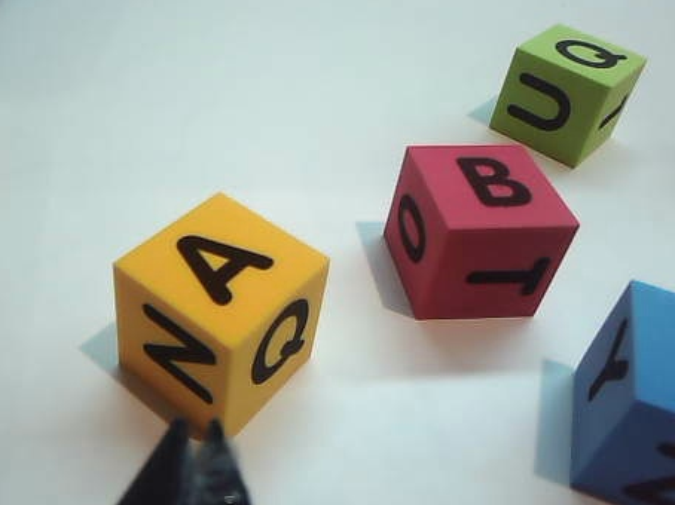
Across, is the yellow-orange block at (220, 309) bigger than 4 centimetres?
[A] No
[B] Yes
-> [B]
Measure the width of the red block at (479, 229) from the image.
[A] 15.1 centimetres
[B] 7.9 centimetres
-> [B]
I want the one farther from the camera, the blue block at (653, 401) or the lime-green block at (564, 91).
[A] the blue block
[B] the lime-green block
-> [B]
